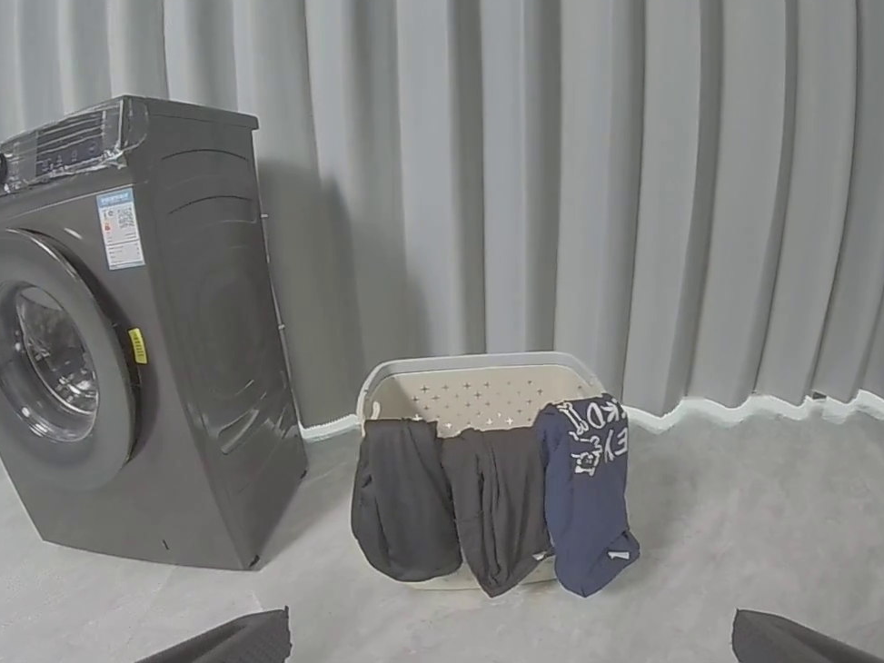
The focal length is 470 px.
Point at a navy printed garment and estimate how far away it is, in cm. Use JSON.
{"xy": [587, 490], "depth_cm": 64.1}
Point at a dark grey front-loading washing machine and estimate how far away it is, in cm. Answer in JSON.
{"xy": [111, 327], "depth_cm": 56.9}
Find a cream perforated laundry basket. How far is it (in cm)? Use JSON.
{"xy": [468, 378], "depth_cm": 89.2}
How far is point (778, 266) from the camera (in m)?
1.196
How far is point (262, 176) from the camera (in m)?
1.002
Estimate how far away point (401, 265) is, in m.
1.190
